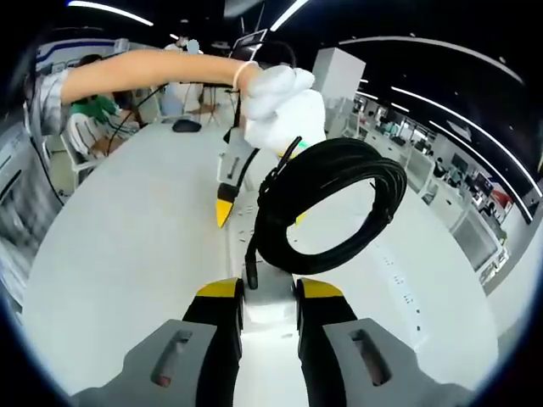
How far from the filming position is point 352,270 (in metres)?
0.243

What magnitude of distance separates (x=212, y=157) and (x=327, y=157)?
1.247 ft

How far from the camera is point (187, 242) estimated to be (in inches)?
8.47

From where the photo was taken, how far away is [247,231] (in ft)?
0.736

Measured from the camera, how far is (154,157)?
1.153 feet

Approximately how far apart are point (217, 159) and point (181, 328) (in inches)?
15.42

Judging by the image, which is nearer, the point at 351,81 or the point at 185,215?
the point at 185,215

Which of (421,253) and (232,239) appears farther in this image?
(421,253)

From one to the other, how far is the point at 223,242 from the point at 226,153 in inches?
4.61

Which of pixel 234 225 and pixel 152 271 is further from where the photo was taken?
pixel 234 225

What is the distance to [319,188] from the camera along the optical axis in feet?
0.254

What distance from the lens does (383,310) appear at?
0.189m

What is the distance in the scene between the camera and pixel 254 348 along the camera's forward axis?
13.5 centimetres

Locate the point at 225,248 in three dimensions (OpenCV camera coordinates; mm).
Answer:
(-59, 60, 225)

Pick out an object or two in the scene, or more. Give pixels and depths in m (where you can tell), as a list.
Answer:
- black cable coil (327, 208)
- desk (111, 254)
- power strip (240, 243): 0.215 m

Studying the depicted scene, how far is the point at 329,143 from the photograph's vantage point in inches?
3.04

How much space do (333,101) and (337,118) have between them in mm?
593

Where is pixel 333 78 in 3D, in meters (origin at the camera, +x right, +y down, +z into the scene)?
(1.554, -3.089, 3.481)
